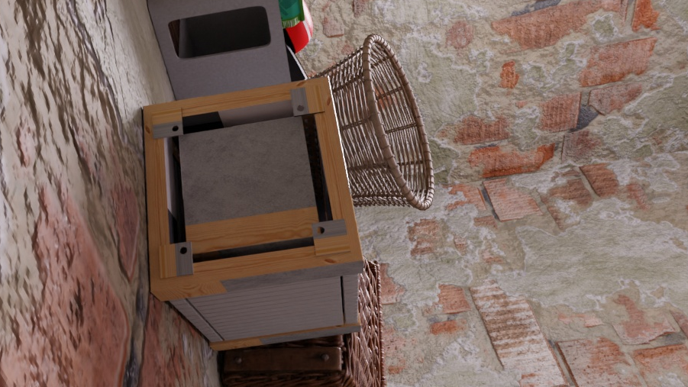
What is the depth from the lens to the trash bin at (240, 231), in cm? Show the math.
Opposite edges: (254, 89), (254, 345)
True size across the line of sight ≈ 22.0 cm
Apparent size = 345 − 89 = 256 px
Focal length ≈ 700 px
Depth = focal length × true size / apparent size = 700 × 22.0 / 256 = 60.2 cm
